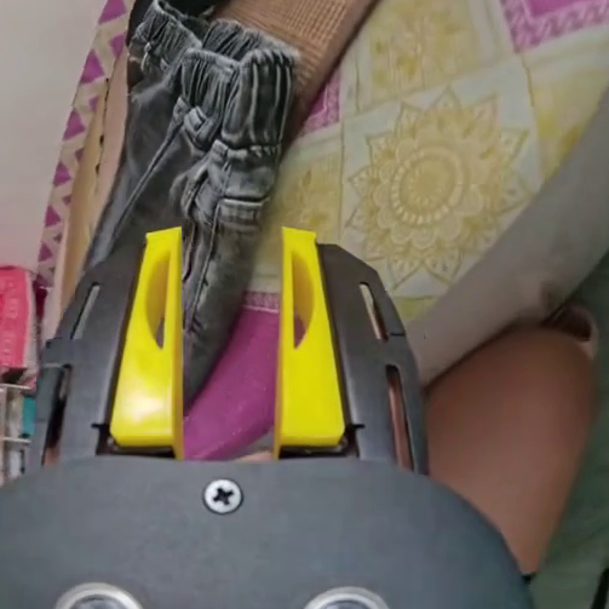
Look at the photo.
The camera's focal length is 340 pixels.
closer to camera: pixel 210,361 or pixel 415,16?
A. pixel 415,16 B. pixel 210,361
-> A
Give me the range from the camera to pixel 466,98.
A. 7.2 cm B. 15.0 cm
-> B
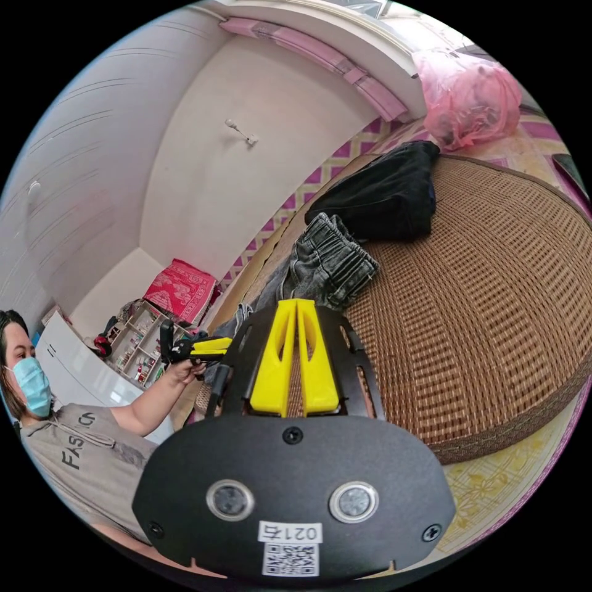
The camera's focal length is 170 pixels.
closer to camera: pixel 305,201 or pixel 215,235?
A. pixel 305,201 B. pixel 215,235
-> A
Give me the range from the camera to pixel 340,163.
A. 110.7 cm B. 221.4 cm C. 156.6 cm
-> C
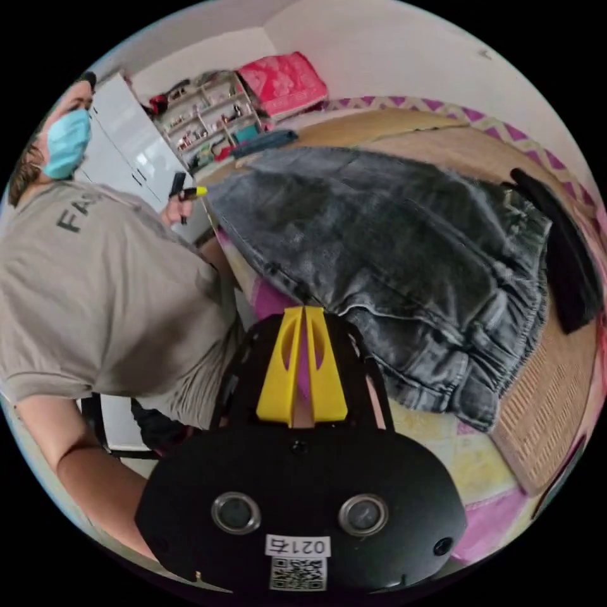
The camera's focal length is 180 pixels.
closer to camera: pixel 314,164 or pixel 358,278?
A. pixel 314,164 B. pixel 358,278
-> B
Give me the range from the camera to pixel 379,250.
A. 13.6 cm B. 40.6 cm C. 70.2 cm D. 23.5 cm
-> D
